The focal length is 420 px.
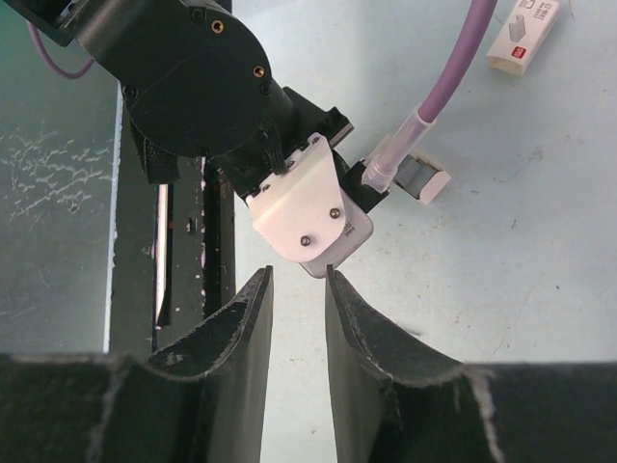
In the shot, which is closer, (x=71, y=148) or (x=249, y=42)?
(x=249, y=42)

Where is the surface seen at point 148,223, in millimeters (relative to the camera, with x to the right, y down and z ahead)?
(-171, -9, 443)

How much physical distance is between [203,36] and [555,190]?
27.4cm

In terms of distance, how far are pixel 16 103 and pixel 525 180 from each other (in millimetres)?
665

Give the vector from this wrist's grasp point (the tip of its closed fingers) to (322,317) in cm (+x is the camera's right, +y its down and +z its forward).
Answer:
(1.6, 5.7, 20.6)

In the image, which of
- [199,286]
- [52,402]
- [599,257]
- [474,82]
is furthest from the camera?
[199,286]

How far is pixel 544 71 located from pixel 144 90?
310 millimetres

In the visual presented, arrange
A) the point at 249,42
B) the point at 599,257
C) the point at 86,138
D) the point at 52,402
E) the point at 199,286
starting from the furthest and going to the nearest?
the point at 86,138
the point at 199,286
the point at 599,257
the point at 249,42
the point at 52,402

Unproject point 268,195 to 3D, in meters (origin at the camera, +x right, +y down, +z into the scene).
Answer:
(-0.021, -0.019, 0.218)

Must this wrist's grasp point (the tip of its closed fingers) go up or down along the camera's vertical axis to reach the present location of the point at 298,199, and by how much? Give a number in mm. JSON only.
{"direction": "up", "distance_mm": 33}

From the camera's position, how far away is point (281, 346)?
364mm

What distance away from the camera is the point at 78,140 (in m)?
0.518

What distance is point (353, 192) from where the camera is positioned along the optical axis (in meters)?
0.210

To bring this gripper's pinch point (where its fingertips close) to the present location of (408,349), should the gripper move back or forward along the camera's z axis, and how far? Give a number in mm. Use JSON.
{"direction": "back", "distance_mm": 69}

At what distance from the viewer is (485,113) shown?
1.105ft

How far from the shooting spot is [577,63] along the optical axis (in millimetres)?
317

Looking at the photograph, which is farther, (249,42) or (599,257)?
(599,257)

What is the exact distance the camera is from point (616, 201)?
290 mm

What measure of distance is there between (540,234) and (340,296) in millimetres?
250

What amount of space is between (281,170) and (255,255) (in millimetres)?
178

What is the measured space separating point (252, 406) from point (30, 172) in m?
0.593

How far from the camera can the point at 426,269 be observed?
330 mm

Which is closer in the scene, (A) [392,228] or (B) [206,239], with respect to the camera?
(A) [392,228]

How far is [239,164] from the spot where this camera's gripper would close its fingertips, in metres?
0.120

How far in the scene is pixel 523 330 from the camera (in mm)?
297

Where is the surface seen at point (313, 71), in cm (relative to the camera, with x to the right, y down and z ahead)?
(0.5, -15.7, 40.8)

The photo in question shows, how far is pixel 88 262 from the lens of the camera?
1.535 feet
